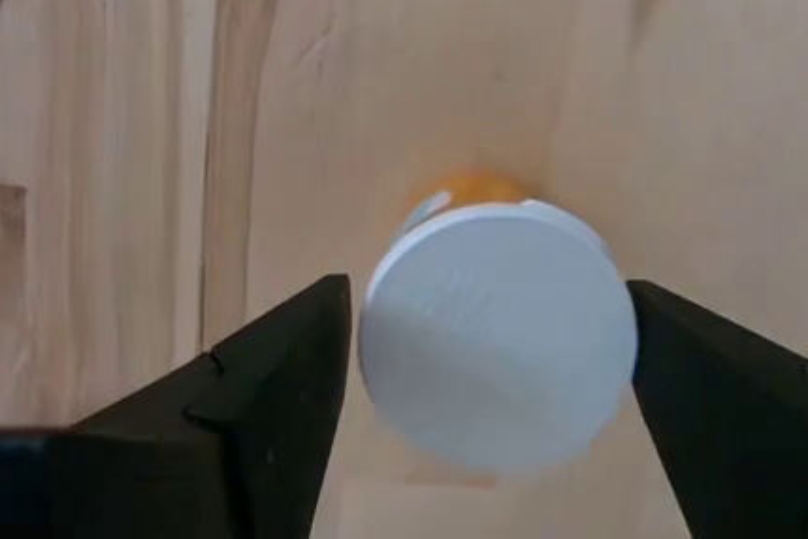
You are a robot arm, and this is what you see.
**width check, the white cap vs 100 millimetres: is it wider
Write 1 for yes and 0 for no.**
0

